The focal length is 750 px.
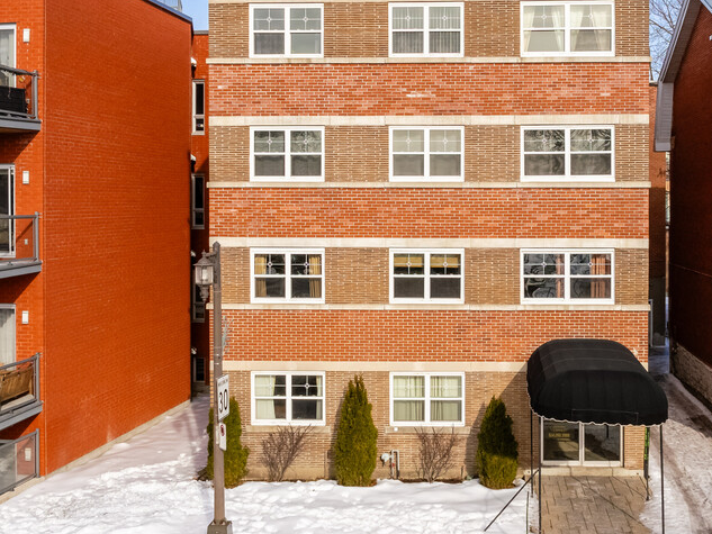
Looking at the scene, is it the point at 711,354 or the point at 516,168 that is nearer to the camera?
the point at 516,168

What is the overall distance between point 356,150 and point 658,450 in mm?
10500

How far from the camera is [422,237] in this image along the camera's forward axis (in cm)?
1713

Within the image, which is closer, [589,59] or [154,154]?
[589,59]

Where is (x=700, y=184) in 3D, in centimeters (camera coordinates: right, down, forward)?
(1075, -255, 2239)

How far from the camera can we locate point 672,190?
85.4 feet

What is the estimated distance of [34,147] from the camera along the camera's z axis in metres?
17.5

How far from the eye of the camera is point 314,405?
698 inches

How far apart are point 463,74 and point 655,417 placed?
8.44m

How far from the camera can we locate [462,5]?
16.7 metres

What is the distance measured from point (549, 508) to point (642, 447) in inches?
120

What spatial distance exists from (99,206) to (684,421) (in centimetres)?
1657

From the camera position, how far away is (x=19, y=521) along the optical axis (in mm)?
15667

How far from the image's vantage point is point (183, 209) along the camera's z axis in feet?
78.5

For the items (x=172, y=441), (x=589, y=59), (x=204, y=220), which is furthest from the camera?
(x=204, y=220)

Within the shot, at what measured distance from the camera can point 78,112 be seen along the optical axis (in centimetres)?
1858

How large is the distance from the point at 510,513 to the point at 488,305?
14.8 ft

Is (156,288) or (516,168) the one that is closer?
(516,168)

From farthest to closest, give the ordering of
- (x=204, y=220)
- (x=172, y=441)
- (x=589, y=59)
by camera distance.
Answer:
(x=204, y=220) > (x=172, y=441) > (x=589, y=59)

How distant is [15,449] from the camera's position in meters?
17.3

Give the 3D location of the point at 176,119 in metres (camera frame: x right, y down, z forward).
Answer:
(-5.42, -4.50, 23.35)

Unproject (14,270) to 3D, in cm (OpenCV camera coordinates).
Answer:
(-718, 4, 1679)

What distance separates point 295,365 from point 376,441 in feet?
8.28
